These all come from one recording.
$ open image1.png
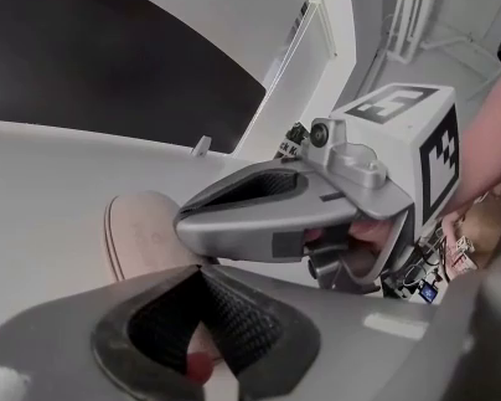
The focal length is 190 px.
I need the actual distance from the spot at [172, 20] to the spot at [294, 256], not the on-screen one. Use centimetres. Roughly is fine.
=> 36 centimetres
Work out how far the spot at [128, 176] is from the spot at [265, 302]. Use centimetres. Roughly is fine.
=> 26 centimetres
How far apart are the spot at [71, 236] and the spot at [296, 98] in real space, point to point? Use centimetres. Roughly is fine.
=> 150 centimetres
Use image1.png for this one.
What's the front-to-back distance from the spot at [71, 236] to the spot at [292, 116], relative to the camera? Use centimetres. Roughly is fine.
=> 130 centimetres
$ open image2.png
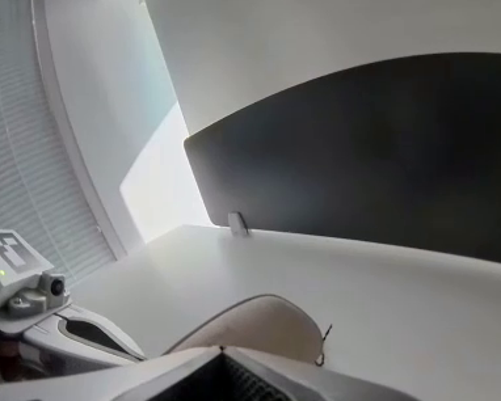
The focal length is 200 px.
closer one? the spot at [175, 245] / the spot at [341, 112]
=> the spot at [341, 112]
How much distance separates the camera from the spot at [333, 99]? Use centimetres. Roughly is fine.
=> 24 centimetres
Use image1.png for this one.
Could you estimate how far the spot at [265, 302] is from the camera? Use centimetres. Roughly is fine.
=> 7 centimetres
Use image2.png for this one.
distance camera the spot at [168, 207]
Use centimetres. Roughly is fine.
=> 69 centimetres
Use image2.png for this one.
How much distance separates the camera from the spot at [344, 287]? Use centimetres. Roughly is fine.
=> 23 centimetres
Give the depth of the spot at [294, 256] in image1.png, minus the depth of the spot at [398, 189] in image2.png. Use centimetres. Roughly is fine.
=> -12 centimetres
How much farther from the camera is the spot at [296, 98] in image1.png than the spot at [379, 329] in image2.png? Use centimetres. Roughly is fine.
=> 114 centimetres
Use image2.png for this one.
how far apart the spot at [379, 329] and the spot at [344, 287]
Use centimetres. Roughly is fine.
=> 7 centimetres
